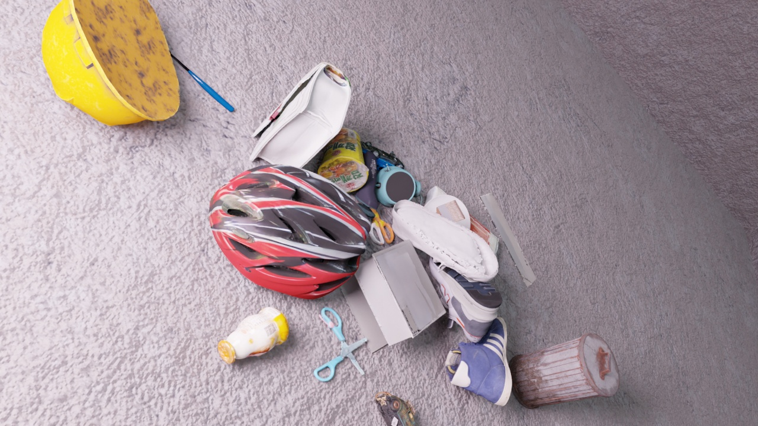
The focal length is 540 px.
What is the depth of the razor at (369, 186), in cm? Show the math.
Edges: (367, 150), (370, 207)
Real span across the view ≈ 11.7 cm
Span in pixels = √((370 - 367)² + (207 - 150)²) = 57 px
Depth = focal length · real span / span in pixels = 540 · 11.7 / 57 = 110.8 cm
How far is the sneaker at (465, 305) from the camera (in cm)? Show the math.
Edges: (430, 270), (502, 302)
Real span across the view ≈ 16.3 cm
Span in pixels = √((502 - 430)² + (302 - 270)²) = 79 px
Depth = focal length · real span / span in pixels = 540 · 16.3 / 79 = 111.4 cm
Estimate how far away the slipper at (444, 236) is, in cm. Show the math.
Edges: (391, 212), (498, 270)
Real span across the view ≈ 24.7 cm
Span in pixels = √((498 - 391)² + (270 - 212)²) = 122 px
Depth = focal length · real span / span in pixels = 540 · 24.7 / 122 = 109.3 cm
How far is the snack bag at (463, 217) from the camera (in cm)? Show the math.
Edges: (427, 193), (498, 241)
Real span across the view ≈ 20.7 cm
Span in pixels = √((498 - 427)² + (241 - 193)²) = 86 px
Depth = focal length · real span / span in pixels = 540 · 20.7 / 86 = 130.0 cm
